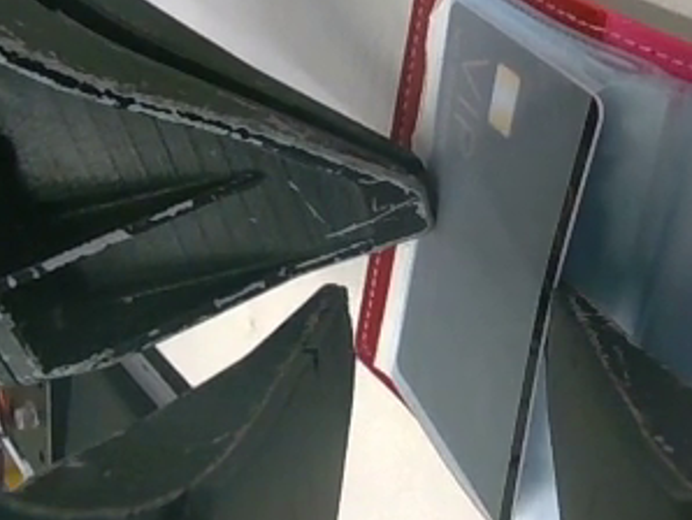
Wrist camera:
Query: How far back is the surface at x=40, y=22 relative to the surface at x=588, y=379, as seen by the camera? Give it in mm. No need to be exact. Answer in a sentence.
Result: Subtracting the depth of the surface at x=588, y=379 from that of the surface at x=40, y=22 gives 42 millimetres.
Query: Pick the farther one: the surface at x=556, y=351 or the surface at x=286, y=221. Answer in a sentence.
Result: For the surface at x=556, y=351 versus the surface at x=286, y=221, the deeper object is the surface at x=286, y=221.
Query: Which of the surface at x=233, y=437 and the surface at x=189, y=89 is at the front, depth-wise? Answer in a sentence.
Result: Checking the surface at x=233, y=437 against the surface at x=189, y=89, the one with less depth is the surface at x=233, y=437.
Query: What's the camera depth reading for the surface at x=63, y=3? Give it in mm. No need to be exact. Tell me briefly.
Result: The depth at the surface at x=63, y=3 is 163 millimetres.
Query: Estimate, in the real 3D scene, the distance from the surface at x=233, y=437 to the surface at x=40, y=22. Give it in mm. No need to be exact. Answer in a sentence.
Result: The 3D distance between the surface at x=233, y=437 and the surface at x=40, y=22 comes to 90 millimetres.
